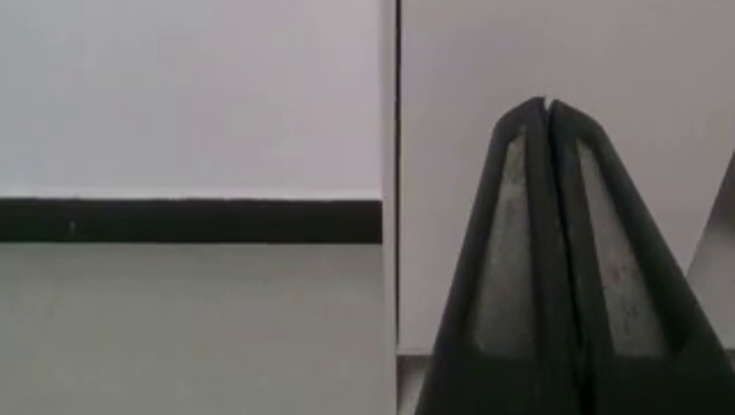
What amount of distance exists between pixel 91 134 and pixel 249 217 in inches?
8.67

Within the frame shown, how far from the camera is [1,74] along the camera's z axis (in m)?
0.932

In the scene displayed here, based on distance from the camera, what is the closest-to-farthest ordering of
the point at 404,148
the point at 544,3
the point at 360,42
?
1. the point at 544,3
2. the point at 404,148
3. the point at 360,42

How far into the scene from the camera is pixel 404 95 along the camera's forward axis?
54.5 centimetres

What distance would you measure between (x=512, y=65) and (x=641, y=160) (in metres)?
0.143

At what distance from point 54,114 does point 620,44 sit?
71.5 centimetres

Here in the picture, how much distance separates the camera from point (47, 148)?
100.6 centimetres

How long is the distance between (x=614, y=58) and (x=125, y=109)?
638 mm

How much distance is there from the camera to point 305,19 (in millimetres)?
856

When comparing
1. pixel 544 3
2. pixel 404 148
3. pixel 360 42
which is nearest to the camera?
pixel 544 3

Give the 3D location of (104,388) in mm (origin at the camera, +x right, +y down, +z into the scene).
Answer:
(-302, 210, 959)

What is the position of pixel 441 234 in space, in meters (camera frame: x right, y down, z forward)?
(0.064, 0.022, 0.647)

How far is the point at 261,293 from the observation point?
1036 millimetres

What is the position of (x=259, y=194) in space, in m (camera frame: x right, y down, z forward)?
(-0.140, -0.019, 1.043)

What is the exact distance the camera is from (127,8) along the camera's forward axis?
862mm

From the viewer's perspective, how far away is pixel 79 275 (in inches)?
42.10

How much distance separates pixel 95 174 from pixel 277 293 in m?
0.277

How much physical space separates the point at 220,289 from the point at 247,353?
10.9cm

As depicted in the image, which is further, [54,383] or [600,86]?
[54,383]

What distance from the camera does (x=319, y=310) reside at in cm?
101.5

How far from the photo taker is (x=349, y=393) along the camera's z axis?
3.076 feet

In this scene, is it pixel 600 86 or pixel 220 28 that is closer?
pixel 600 86

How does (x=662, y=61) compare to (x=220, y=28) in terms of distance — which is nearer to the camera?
(x=662, y=61)
